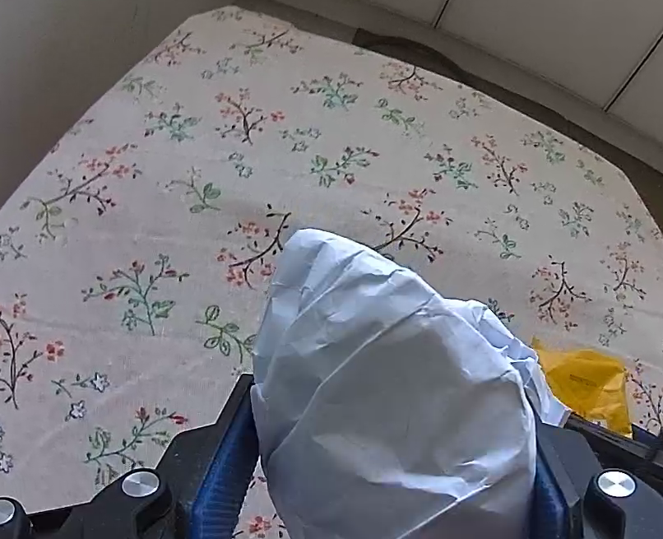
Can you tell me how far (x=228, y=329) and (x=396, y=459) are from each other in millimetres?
186

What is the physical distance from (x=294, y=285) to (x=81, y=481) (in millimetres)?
172

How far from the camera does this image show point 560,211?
0.379 m

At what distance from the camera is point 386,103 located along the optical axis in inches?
15.05

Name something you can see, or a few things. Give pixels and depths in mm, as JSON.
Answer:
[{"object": "yellow snack wrapper", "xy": [588, 383], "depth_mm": 286}]

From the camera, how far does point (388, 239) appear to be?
0.312 m

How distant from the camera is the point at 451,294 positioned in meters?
0.307

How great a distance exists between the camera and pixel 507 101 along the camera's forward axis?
3.101 feet

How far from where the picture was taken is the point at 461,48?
3.025 ft

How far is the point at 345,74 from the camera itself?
0.391 meters

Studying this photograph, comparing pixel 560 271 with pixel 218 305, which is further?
pixel 560 271

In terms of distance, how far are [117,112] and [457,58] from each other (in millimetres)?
807

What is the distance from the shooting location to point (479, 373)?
0.278 ft

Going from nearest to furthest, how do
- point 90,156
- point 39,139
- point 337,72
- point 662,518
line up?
point 662,518 < point 90,156 < point 337,72 < point 39,139

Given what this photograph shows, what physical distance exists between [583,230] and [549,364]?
0.141 m

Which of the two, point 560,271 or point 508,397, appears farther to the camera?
point 560,271

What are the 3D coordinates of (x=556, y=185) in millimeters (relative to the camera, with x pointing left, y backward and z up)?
(-189, -395, 71)

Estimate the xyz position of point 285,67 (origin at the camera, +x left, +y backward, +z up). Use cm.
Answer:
(3.9, -38.3, 16.0)
